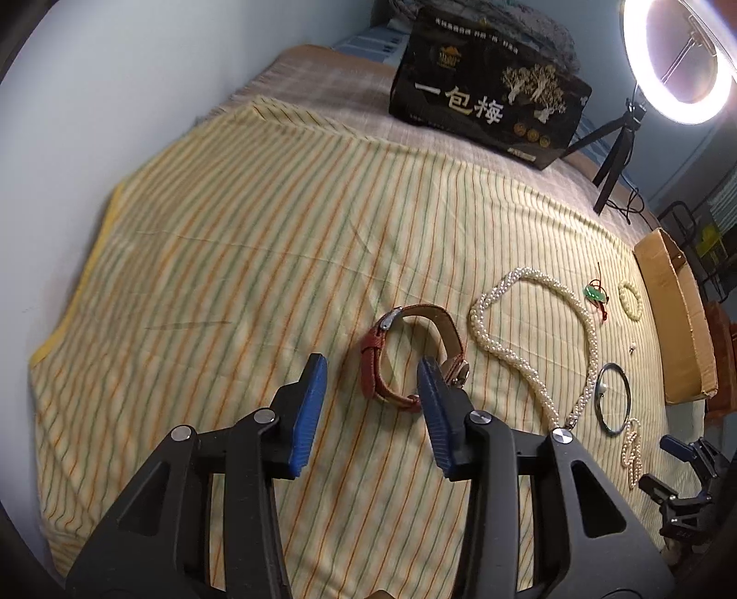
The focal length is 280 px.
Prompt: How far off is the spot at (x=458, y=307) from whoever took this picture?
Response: 184 mm.

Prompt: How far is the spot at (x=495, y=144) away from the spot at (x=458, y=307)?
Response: 245 mm.

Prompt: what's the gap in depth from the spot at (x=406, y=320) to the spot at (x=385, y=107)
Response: 125 mm.

